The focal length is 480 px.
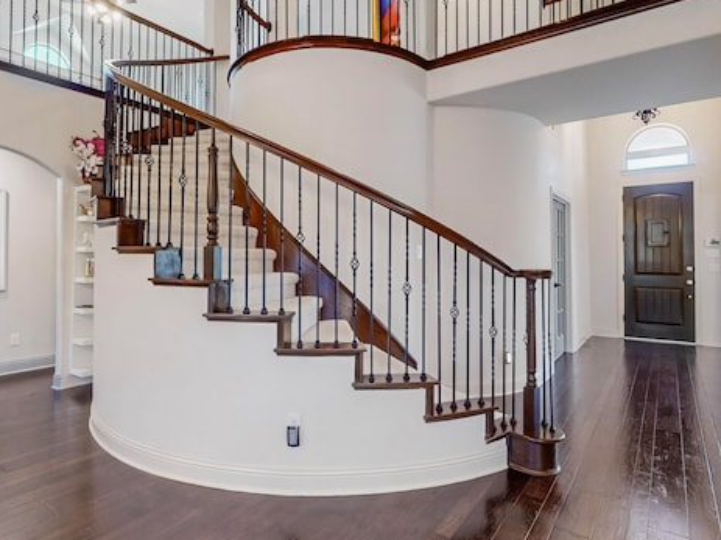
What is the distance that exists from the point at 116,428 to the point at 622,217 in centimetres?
696

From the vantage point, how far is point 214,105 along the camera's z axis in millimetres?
5432

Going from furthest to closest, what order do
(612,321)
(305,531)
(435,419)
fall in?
(612,321) > (435,419) > (305,531)

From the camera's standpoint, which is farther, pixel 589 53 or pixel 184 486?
pixel 589 53

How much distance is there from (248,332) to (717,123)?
22.6 feet

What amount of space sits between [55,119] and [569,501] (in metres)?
4.77

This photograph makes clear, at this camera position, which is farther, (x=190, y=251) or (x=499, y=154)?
(x=499, y=154)

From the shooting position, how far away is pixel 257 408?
249cm

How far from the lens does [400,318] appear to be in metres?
3.82

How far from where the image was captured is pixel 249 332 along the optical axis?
2.48 metres

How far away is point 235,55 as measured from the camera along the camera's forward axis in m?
4.74

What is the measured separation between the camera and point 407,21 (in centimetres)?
410

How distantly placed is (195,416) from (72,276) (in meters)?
2.53

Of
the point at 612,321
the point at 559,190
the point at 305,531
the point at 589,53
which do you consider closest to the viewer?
the point at 305,531

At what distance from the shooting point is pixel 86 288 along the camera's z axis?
171 inches

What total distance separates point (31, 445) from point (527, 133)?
463 cm

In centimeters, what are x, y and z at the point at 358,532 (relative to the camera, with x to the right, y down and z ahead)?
(-1, 114, 215)

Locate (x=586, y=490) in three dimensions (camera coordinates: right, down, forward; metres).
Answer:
(1.16, 1.14, 2.57)

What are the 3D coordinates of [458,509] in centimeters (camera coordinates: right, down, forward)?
(46, 114, 235)

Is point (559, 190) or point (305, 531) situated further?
point (559, 190)

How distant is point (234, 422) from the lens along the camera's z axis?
2516 millimetres

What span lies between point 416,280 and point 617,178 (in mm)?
4824

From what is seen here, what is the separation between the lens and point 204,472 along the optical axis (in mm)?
2557
